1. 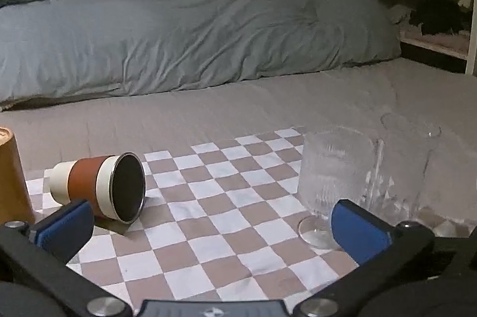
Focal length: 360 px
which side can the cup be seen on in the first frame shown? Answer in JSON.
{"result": "left"}
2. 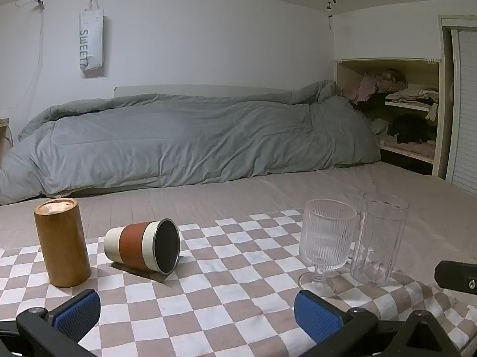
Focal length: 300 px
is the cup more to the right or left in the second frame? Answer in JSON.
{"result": "left"}
